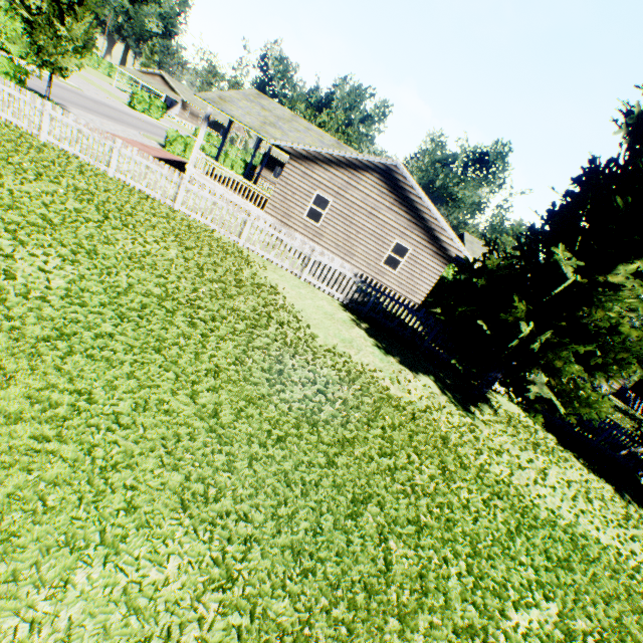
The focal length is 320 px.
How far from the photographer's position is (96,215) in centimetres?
726

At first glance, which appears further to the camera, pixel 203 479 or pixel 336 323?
pixel 336 323

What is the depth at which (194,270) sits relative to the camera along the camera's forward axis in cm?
720

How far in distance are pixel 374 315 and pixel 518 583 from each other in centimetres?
789

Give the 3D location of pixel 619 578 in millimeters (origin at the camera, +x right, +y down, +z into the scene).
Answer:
(5183, 4466, 5594)

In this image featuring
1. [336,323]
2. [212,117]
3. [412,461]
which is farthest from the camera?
[212,117]

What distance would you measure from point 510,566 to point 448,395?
481 cm

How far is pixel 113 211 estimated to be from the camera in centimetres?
797

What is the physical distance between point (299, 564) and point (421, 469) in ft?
9.43

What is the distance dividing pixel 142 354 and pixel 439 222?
15647 millimetres

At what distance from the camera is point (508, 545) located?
4.81 metres

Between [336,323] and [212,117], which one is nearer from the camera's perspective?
[336,323]

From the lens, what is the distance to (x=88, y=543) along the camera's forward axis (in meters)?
2.41

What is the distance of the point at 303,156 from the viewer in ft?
55.4

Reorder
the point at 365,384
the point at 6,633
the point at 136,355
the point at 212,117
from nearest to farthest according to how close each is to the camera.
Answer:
the point at 6,633, the point at 136,355, the point at 365,384, the point at 212,117

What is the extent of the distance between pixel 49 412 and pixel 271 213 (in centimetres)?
1658

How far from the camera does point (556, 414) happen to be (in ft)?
27.4

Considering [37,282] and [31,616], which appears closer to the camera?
[31,616]

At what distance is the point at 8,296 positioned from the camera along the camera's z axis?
13.0ft

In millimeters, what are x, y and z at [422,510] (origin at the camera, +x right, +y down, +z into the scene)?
(1411, 2646, 4492)

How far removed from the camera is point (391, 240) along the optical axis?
17.4 metres

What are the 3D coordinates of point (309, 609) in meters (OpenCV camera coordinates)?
(-0.10, 2.50, 2.79)

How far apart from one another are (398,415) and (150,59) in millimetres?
107034
